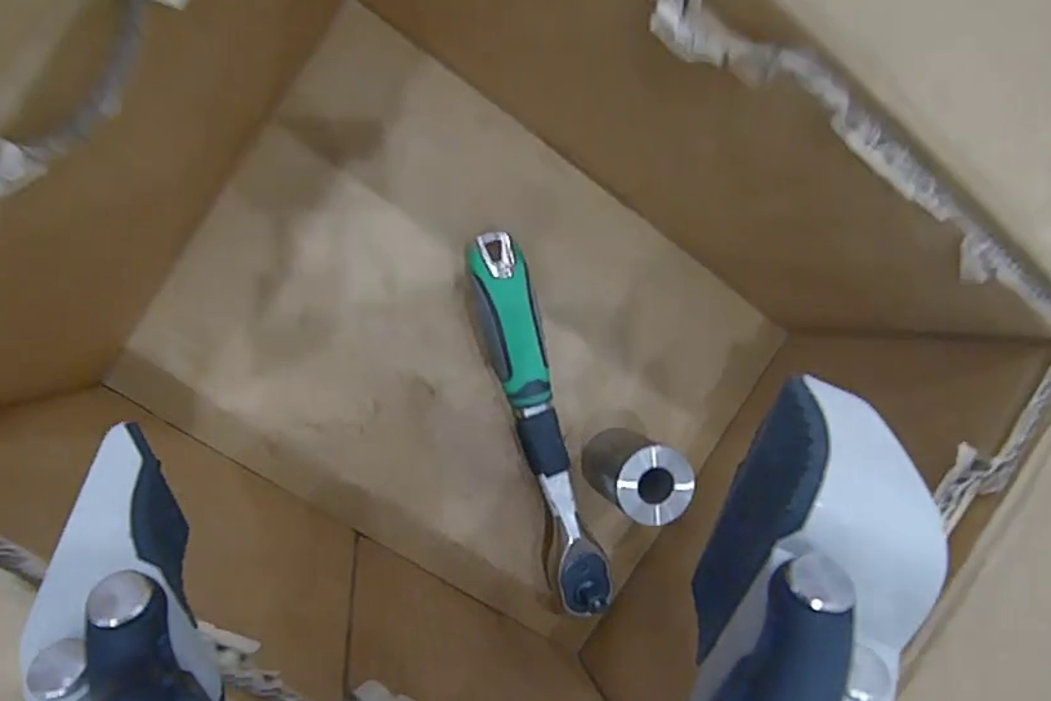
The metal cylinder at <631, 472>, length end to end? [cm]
5.9 cm
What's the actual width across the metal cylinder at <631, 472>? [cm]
3.5 cm
